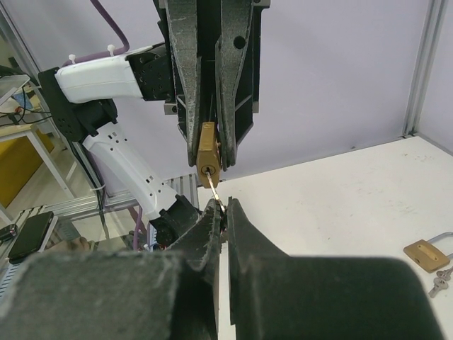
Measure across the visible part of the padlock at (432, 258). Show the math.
Actual span ≈ 5.5 cm
Edges: (427, 240), (436, 269)
Apparent span = √((436 - 427)² + (269 - 240)²) = 30 px
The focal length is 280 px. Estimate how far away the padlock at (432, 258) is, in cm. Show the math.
Distance from the camera = focal length × actual span / apparent span = 280 × 5.5 / 30 = 51.3 cm
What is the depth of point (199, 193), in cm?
79.3
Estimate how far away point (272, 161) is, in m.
0.91
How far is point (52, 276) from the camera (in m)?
0.03
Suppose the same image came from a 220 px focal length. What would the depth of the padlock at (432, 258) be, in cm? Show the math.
Distance from the camera = focal length × actual span / apparent span = 220 × 5.5 / 30 = 40.3 cm
